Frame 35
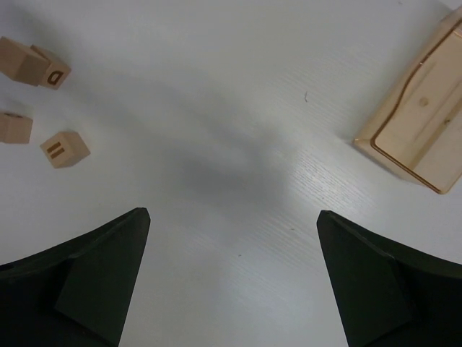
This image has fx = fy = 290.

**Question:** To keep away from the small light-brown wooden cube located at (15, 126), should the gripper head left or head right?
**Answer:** Right

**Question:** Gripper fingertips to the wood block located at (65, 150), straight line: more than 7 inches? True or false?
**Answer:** True

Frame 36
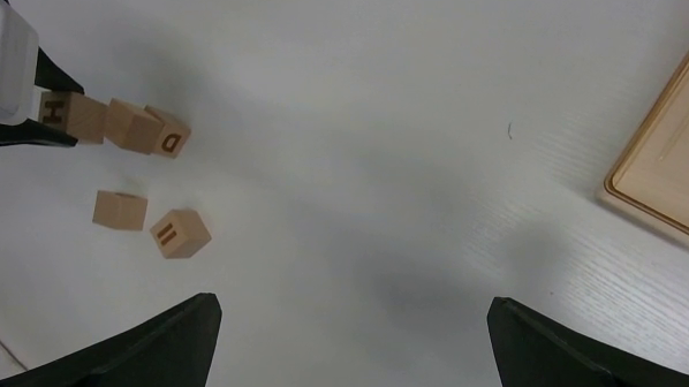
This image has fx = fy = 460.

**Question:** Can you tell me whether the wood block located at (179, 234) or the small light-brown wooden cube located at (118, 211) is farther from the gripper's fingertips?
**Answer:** The small light-brown wooden cube

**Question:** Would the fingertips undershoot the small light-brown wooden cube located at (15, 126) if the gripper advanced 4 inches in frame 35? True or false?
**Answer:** True

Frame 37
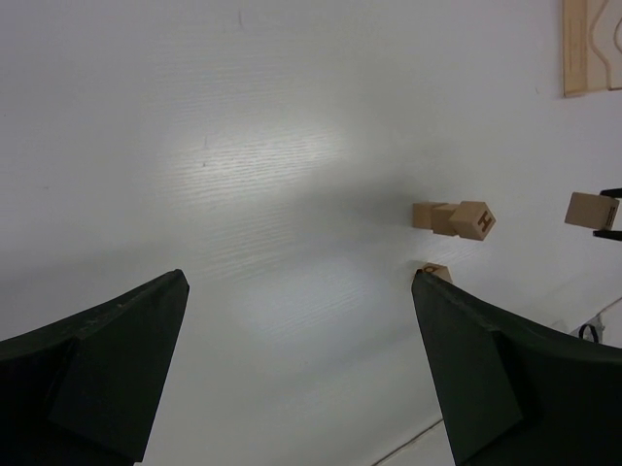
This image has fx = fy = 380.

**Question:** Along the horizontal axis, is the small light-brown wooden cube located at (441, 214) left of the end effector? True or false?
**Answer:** False

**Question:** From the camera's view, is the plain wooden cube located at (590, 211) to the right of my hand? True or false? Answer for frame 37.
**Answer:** True

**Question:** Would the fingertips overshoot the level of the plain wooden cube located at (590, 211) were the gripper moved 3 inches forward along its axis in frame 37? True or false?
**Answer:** False

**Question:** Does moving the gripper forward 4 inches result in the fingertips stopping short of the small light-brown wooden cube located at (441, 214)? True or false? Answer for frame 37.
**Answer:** True

